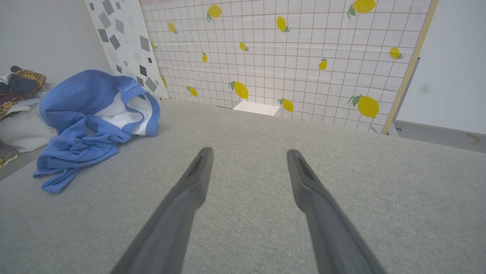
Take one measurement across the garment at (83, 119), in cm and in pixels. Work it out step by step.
Actual size: about 13.7 cm
Endpoints: (61, 82), (106, 158)
Apparent size = sqrt((106 - 61)^2 + (158 - 82)^2) = 88 px
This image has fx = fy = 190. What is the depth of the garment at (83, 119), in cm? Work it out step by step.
Depth = focal length * actual size / apparent size = 190 * 13.7 / 88 = 29.6 cm
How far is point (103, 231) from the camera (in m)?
0.213
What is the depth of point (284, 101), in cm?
91.6
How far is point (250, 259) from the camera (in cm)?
17.6
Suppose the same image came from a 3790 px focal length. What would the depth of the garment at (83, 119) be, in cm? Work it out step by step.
Depth = focal length * actual size / apparent size = 3790 * 13.7 / 88 = 590.0 cm
